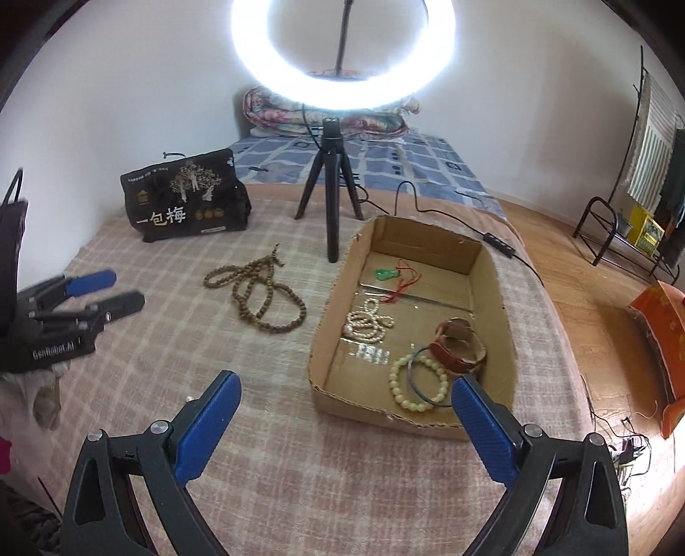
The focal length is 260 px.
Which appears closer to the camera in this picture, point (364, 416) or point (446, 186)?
point (364, 416)

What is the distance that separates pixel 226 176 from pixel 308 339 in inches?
11.35

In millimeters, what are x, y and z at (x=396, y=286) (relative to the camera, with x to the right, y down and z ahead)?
(67, -14, 336)

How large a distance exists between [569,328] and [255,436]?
1091mm

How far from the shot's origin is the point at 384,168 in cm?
73.5

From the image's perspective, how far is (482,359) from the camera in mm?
240

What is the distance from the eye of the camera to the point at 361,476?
0.186 metres

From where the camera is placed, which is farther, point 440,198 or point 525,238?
point 525,238

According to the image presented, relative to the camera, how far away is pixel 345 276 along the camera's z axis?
0.911ft

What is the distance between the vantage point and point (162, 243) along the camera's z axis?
15.47 inches

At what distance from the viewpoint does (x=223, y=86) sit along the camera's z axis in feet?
2.404

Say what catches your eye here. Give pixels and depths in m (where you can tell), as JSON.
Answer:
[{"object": "cream bead bracelet", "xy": [418, 385]}, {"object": "white bead necklace", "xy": [367, 323]}, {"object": "brown leather watch", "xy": [460, 347], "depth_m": 0.275}, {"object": "red cord", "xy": [409, 282]}]

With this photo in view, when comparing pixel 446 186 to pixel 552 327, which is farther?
pixel 446 186

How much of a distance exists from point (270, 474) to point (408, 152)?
1076 mm

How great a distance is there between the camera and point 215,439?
0.260ft

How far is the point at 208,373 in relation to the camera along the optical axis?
9.53 inches

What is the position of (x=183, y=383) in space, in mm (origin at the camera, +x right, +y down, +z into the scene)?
(-171, 91, 229)

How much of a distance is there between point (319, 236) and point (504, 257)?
339 millimetres
